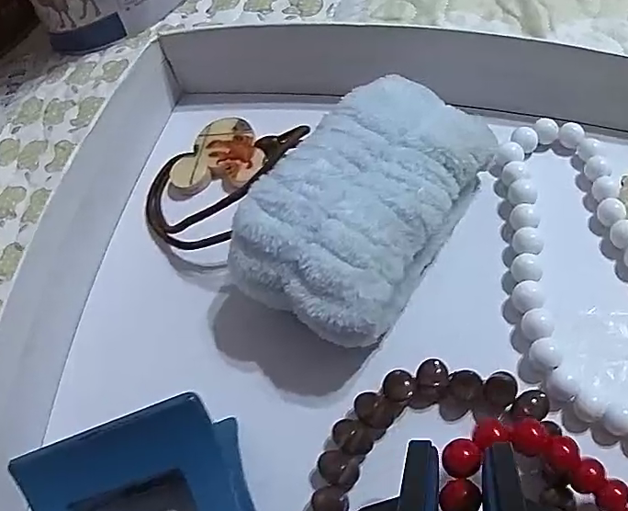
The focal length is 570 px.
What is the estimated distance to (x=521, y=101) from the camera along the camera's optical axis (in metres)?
0.197

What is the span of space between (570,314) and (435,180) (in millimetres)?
58

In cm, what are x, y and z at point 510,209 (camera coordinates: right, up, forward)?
(6.4, 1.6, 18.0)

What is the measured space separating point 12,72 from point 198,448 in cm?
27.5

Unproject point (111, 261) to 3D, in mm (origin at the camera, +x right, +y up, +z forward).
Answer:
(-75, 0, 201)

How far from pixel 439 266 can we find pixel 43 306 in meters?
0.131

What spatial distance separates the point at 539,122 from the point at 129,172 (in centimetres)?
15.5

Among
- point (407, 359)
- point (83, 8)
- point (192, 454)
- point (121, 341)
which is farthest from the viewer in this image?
point (83, 8)

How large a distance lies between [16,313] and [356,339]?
0.110m

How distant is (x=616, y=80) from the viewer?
176mm

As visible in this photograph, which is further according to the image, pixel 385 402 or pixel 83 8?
pixel 83 8

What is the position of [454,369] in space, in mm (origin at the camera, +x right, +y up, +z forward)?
(40, -32, 156)

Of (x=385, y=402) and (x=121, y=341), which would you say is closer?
(x=385, y=402)

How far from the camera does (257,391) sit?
165 mm

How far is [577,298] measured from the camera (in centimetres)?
15.9

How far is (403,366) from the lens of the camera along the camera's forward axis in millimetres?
159

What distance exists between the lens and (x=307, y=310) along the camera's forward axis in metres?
0.141

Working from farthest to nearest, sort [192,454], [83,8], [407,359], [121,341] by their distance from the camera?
[83,8] > [121,341] > [407,359] > [192,454]

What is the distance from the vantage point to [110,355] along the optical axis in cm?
18.1

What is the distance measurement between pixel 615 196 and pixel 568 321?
49mm

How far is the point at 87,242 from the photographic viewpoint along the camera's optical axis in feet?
0.639

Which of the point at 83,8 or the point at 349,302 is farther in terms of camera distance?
the point at 83,8

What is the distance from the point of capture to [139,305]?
0.620ft
